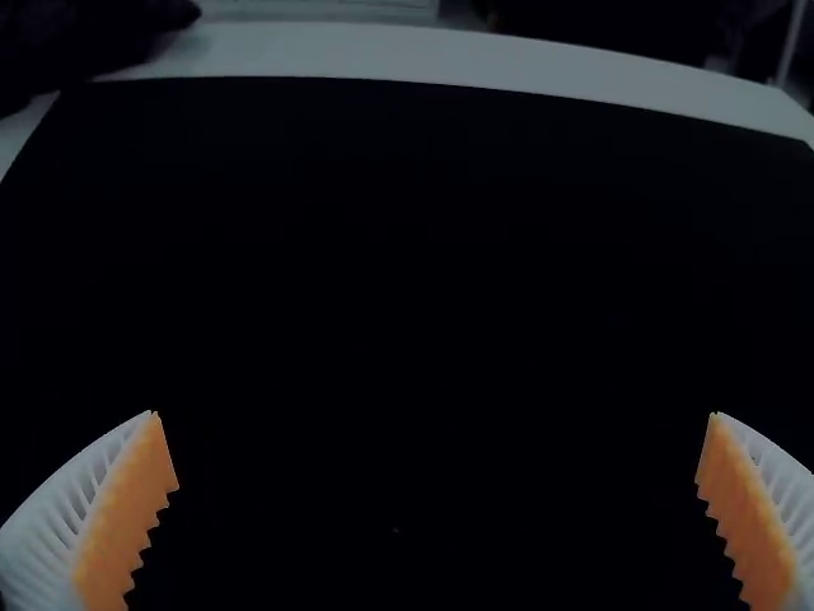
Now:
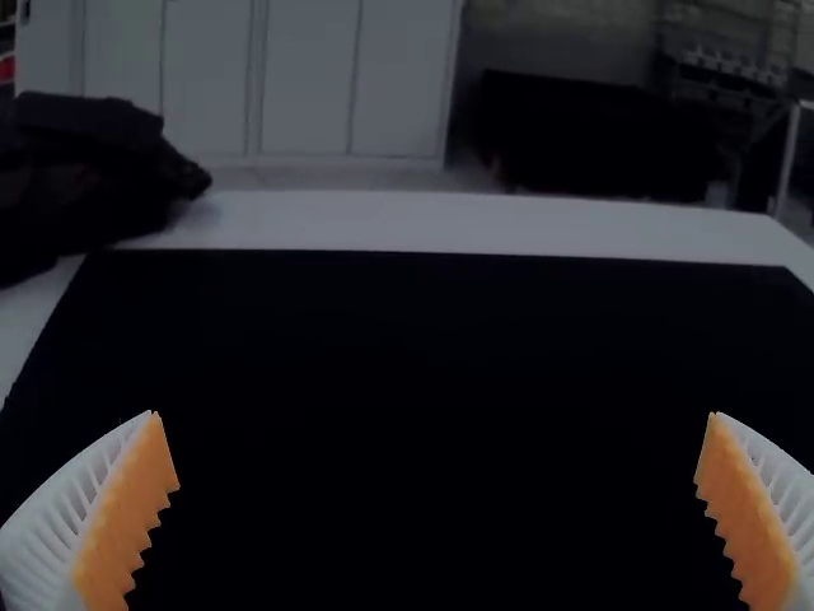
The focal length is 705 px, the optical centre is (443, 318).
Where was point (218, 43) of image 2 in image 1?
out of view
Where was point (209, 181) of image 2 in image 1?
[198, 12]
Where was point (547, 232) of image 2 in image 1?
[558, 74]
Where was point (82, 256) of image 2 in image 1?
[56, 92]
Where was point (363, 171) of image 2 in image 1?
[355, 16]
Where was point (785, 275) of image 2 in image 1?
[803, 150]
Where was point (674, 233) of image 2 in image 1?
[689, 91]
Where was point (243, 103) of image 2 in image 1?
out of view
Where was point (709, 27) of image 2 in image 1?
out of view
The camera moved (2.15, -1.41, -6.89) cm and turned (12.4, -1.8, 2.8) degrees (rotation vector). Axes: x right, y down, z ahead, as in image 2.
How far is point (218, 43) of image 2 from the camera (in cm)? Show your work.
In image 1: out of view, so can't triangulate
Depth ≈ 312.3 cm
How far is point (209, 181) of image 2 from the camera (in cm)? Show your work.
In image 1: (198, 12)
Lens distortion: too large to triangulate
Depth ≈ 94.7 cm
